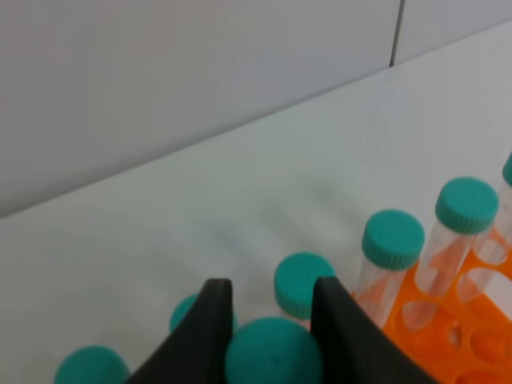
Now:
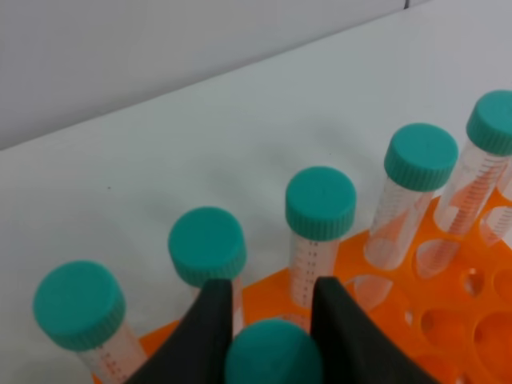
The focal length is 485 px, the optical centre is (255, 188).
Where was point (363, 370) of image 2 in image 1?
on the gripper
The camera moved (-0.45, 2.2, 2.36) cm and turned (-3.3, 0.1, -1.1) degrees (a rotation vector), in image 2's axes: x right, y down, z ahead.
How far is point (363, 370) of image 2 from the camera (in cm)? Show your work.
Match in image 1: it moves with the camera, so can't triangulate
Depth by eye: about 7.6 cm
